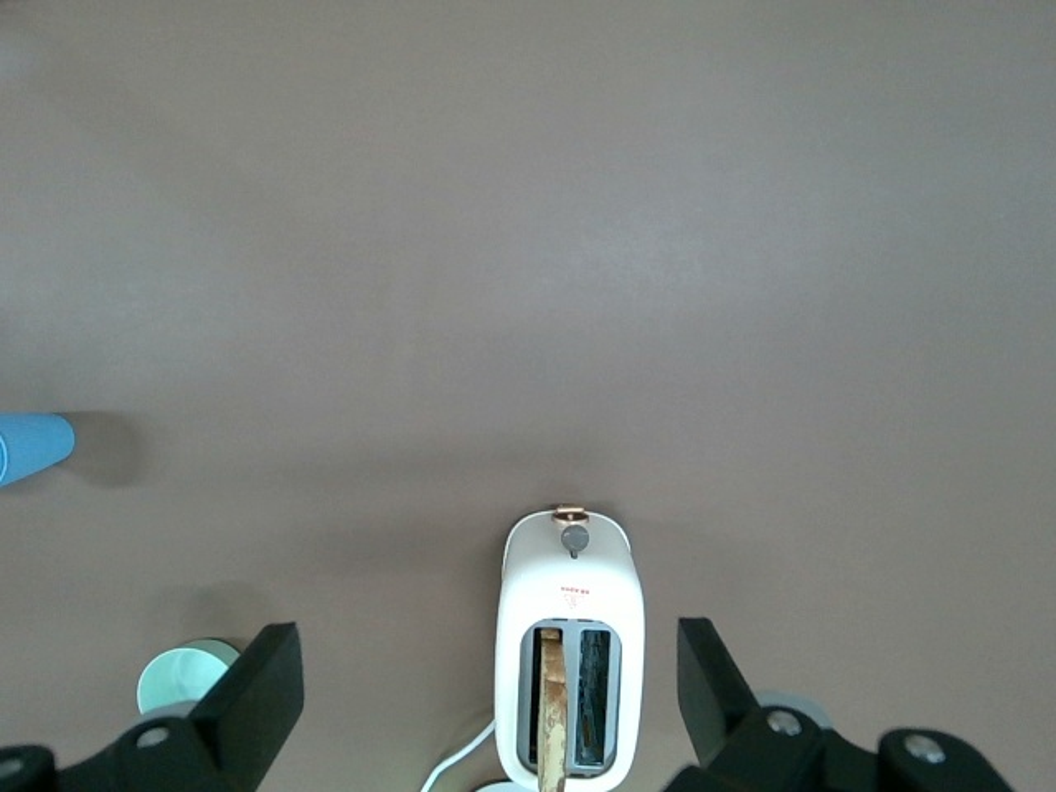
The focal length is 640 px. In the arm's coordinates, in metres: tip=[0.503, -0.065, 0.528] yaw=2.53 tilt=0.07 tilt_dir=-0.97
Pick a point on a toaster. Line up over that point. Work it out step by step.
Toaster: at (570, 662)
Going straight down, the gripper lands at: (549, 408)
Gap right in the image ≈ 0.020 m
Gap up in the image ≈ -0.210 m
Image right, in the arm's axes = (cos(yaw), sin(yaw)) = (cos(2.53), sin(2.53)) = (-0.819, 0.574)
Image up, in the arm's axes = (-sin(yaw), cos(yaw)) = (-0.574, -0.819)
Move = gap right * image right + gap up * image up = 0.020 * (-0.819, 0.574) + (-0.210) * (-0.574, -0.819) = (0.104, 0.183) m
New position = tip + move = (0.503, -0.065) + (0.104, 0.183) = (0.607, 0.118) m
Distance to move = sqrt(0.104^2 + 0.183^2) = 0.210 m
Lined up before the move (within 0.02 m)? 0.210 >= 0.02, so no
